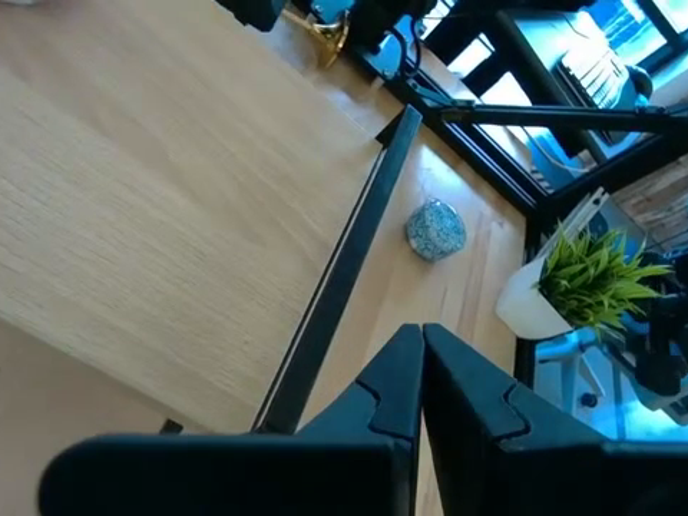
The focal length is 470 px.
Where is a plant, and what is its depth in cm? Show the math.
Location: (592, 288)
Edges: (556, 246), (640, 311)
Size in pixels = sqrt((640 - 556)^2 + (311 - 246)^2) = 106 px
Real size: about 10.7 cm
Distance = focal length * real size / size in pixels = 470 * 10.7 / 106 = 47.4 cm
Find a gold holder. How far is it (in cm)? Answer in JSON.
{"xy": [331, 35], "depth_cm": 54.1}
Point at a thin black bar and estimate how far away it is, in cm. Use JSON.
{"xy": [293, 381], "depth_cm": 15.2}
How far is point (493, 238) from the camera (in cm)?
61.3
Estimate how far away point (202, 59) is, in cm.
22.9
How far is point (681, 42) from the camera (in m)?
2.969
